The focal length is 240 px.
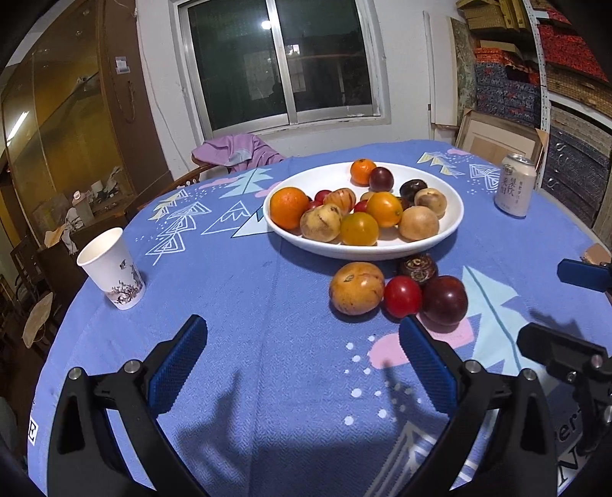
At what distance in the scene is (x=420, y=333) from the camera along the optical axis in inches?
3.49

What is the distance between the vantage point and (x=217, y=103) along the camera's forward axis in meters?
1.19

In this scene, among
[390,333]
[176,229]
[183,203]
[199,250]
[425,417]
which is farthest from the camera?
[183,203]

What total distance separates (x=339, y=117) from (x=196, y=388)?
1510 mm

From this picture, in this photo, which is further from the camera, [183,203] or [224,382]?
[183,203]

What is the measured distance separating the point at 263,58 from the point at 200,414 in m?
1.56

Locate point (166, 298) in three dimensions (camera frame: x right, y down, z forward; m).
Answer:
(-0.157, 0.053, 0.236)

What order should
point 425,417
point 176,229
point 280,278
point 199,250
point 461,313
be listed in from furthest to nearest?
point 176,229
point 199,250
point 280,278
point 461,313
point 425,417

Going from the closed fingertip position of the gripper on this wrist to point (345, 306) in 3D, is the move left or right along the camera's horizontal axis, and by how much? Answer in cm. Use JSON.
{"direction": "right", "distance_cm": 3.2}

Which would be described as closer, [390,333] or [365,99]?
[390,333]

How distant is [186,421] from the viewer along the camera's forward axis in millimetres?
125

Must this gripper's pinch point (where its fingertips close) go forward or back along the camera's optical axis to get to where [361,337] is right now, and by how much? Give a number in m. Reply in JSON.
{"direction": "forward", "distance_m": 0.039}

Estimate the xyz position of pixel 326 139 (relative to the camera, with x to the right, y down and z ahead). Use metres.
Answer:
(0.139, -0.661, 1.272)

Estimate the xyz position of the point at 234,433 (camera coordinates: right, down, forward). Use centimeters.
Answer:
(-4.6, 12.2, 11.9)

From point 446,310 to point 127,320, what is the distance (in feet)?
1.04

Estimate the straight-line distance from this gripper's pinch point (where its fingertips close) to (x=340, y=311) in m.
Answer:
0.06

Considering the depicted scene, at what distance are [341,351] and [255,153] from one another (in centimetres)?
99.4

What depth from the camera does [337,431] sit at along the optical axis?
115 mm

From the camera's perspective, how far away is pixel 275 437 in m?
0.12

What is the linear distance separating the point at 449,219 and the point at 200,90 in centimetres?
151.4

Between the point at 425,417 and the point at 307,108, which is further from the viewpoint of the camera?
the point at 307,108

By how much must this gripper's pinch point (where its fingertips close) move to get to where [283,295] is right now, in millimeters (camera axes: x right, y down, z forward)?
(-18, 6, 87)

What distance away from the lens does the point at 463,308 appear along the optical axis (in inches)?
5.53

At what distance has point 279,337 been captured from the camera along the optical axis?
7.11 inches

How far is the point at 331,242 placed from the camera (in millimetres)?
244

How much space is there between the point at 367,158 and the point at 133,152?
1088 millimetres

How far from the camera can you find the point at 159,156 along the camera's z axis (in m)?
1.11
